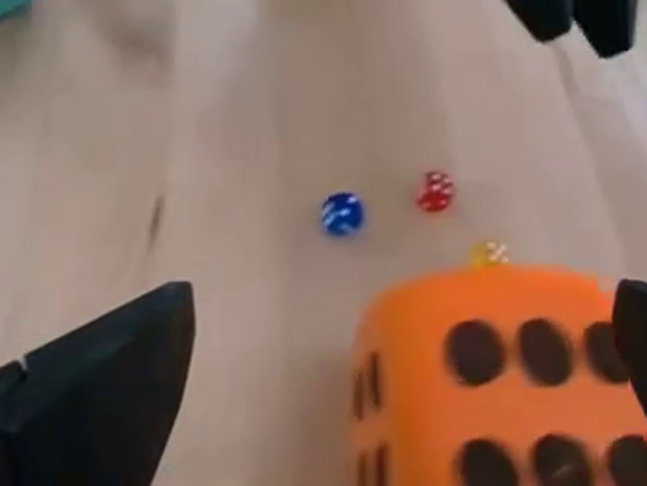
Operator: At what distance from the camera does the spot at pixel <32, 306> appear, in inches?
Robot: 8.1 in
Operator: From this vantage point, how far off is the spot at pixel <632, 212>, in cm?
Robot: 33.7 cm
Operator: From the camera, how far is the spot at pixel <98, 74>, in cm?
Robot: 25.8 cm
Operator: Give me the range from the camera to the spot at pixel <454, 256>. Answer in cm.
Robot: 27.8 cm
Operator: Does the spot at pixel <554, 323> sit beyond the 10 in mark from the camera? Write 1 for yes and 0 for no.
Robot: 0
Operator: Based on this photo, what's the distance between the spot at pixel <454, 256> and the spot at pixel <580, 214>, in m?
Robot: 0.091 m
